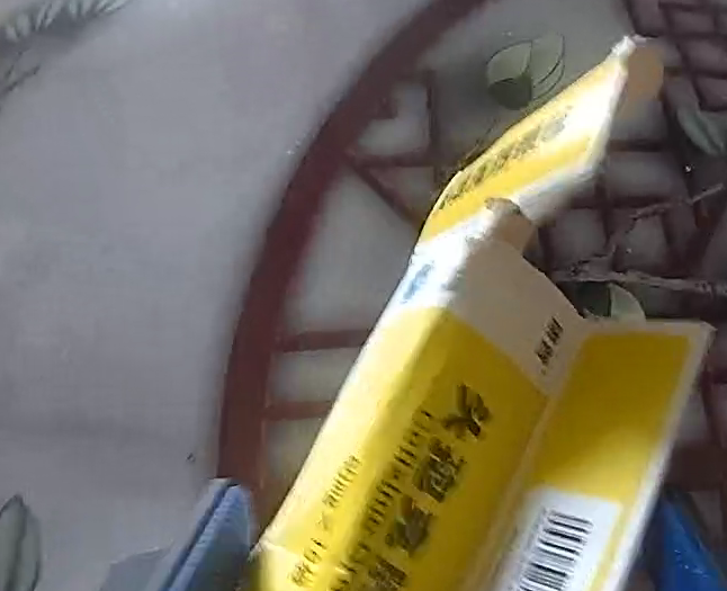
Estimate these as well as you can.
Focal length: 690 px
- What's nearer the camera in this picture, the spot at pixel [205, 250] or the torn-open yellow cardboard box at pixel [448, 528]? Tell me briefly.
- The torn-open yellow cardboard box at pixel [448, 528], it seems.
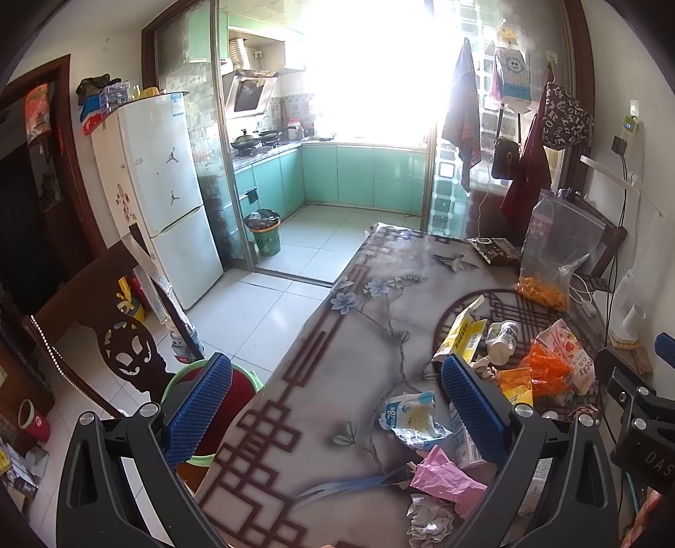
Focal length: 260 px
- What's nearer the camera in this picture, the littered table at pixel [338, 380] or the spot at pixel [159, 304]? Tell me briefly.
- The littered table at pixel [338, 380], it seems.
